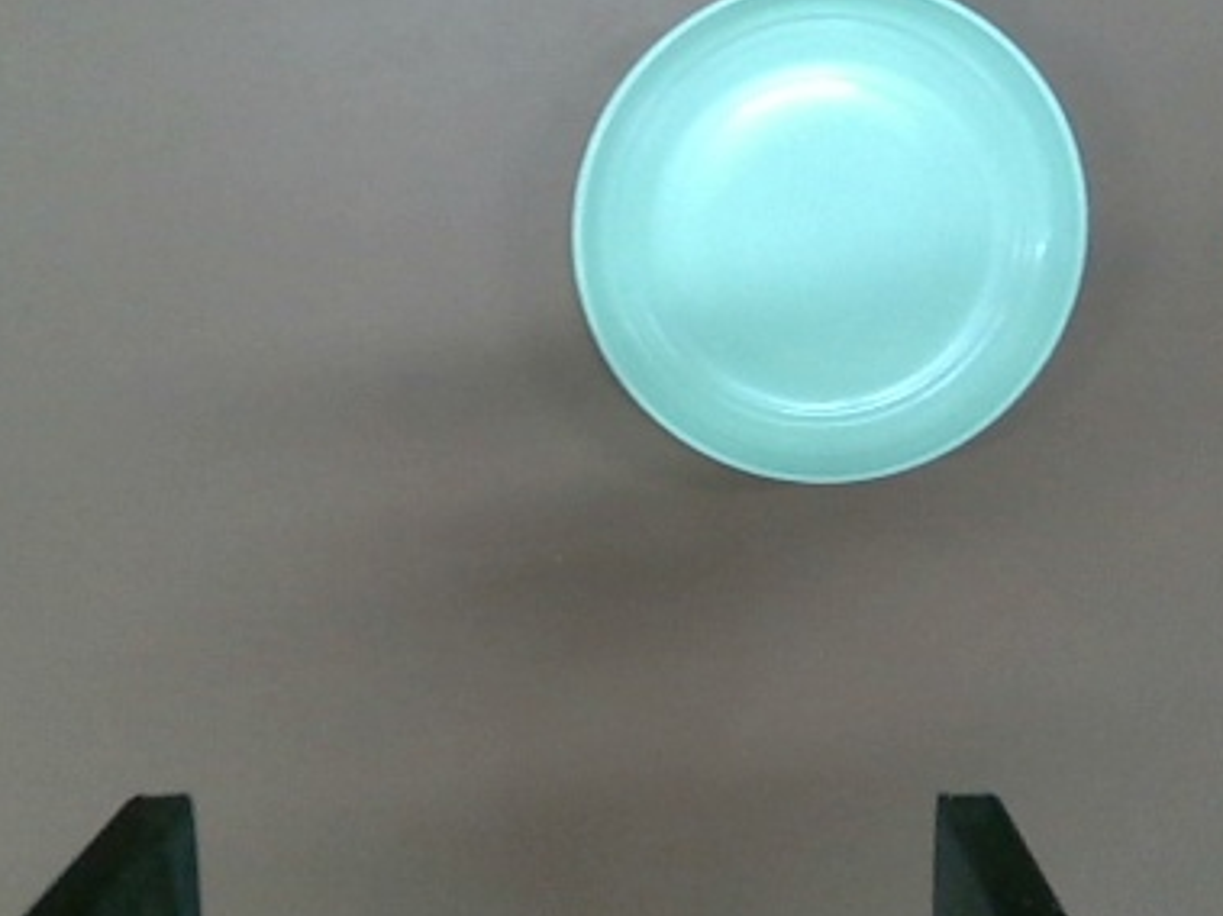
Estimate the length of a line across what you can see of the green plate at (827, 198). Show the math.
Real size ≈ 19.5 cm
Edges: (576, 229), (1085, 229)
Size in pixels = 1085 − 576 = 509 px
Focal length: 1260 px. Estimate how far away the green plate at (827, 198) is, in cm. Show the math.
Distance = focal length × real size ÷ size in pixels = 1260 × 19.5 ÷ 509 = 48.3 cm
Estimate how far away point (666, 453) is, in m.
0.52
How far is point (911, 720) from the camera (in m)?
0.55
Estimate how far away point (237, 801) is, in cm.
55.1
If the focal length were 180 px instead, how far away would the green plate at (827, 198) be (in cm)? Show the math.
Distance = focal length × real size ÷ size in pixels = 180 × 19.5 ÷ 509 = 6.9 cm
